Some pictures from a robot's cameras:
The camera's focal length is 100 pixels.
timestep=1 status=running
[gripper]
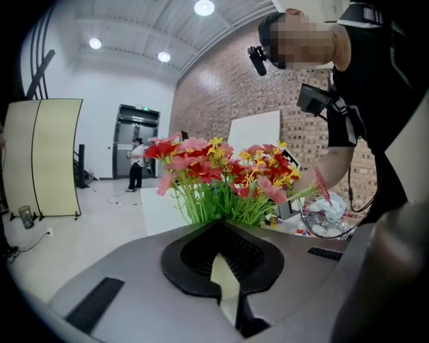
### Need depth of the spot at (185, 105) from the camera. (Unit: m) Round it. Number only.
3.3

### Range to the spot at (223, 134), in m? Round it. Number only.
2.1

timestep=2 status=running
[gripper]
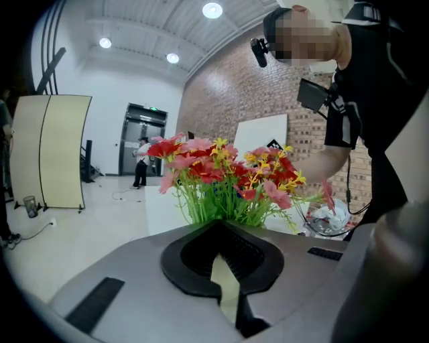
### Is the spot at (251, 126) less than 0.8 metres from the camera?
No.

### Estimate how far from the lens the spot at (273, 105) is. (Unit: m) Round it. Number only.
1.3

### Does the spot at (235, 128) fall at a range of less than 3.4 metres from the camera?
Yes.

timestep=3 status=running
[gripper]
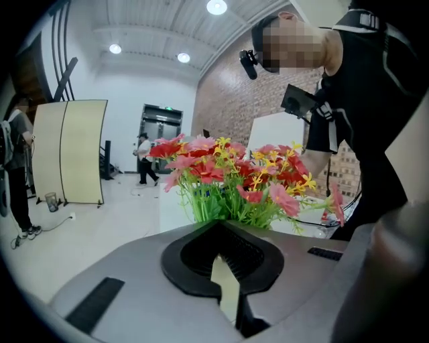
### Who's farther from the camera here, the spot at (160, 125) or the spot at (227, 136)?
spot at (160, 125)

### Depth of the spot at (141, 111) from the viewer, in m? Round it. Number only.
3.5

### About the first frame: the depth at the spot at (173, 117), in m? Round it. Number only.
4.2

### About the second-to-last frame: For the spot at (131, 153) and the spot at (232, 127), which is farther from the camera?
spot at (131, 153)

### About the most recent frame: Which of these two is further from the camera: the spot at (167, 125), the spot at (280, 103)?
spot at (167, 125)

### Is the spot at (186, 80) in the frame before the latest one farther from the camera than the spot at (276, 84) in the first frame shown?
Yes.

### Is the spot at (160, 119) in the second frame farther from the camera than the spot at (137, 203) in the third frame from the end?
Yes.

